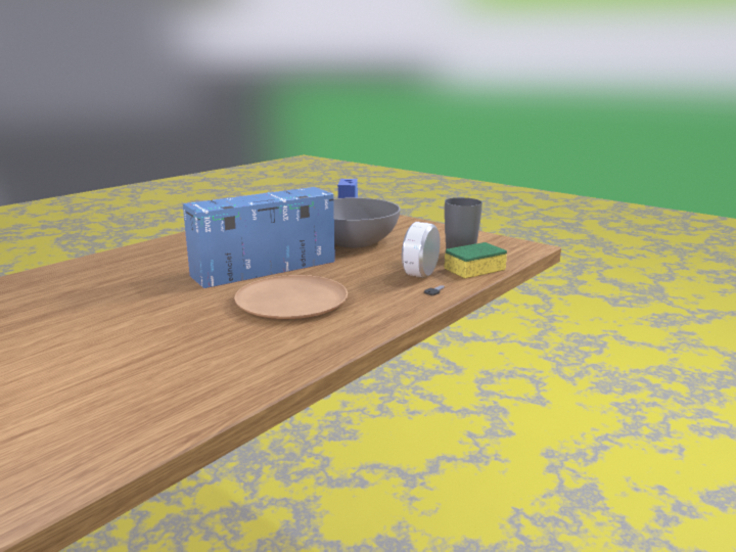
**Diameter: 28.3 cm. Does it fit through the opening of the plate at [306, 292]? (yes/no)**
no

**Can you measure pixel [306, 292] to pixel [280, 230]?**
12.7 cm

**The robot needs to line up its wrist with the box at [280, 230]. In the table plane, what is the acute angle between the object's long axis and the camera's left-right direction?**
34°

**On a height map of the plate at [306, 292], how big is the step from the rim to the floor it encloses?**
0.9 cm

